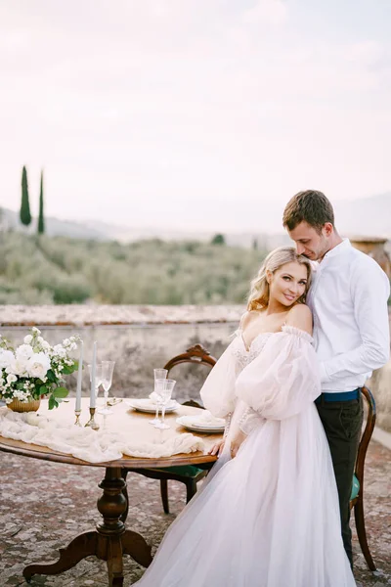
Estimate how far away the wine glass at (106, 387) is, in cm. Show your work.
Edge pixels: (108, 360), (104, 415)
Real span: about 22.4 cm
Span in the image = sqrt((108 - 104)^2 + (415 - 360)^2) = 55 px
Focal length: about 650 px
Depth = focal length * real span / span in the image = 650 * 22.4 / 55 = 264.7 cm
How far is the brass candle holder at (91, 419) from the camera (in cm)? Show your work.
Edge pixels: (95, 407), (90, 427)
Real span: about 8.5 cm
Span in the image = sqrt((95 - 90)^2 + (427 - 407)^2) = 21 px
Depth = focal length * real span / span in the image = 650 * 8.5 / 21 = 263.1 cm
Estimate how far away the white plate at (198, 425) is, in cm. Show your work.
Edge pixels: (177, 422), (224, 427)
Real span: about 20.6 cm
Span in the image = sqrt((224 - 177)^2 + (427 - 422)^2) = 47 px
Depth = focal length * real span / span in the image = 650 * 20.6 / 47 = 284.9 cm
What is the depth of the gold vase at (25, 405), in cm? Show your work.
Edge pixels: (6, 405), (40, 405)
Real span: about 14.6 cm
Span in the image = 40 - 6 = 34 px
Depth = focal length * real span / span in the image = 650 * 14.6 / 34 = 279.1 cm
